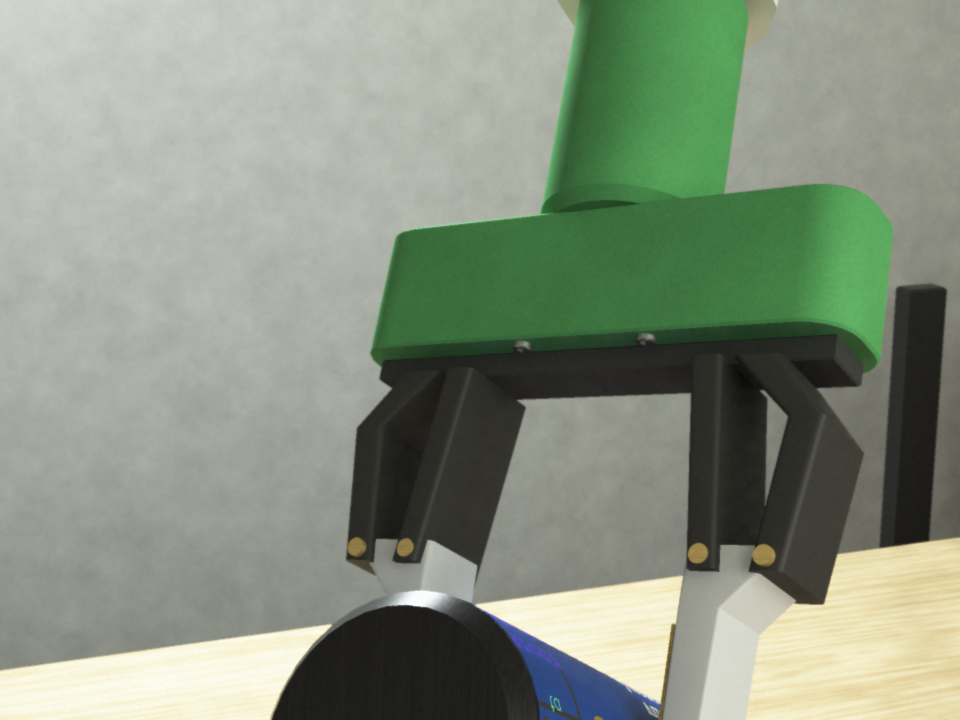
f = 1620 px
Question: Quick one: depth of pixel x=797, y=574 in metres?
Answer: 0.35 m

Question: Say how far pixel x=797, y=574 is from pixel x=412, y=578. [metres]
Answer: 0.10 m

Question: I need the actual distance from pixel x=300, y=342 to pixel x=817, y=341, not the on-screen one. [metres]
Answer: 2.51 m

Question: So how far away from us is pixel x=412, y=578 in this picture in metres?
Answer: 0.39 m

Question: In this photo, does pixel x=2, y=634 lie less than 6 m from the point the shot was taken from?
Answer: yes

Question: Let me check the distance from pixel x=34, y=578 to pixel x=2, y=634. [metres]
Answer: 0.11 m

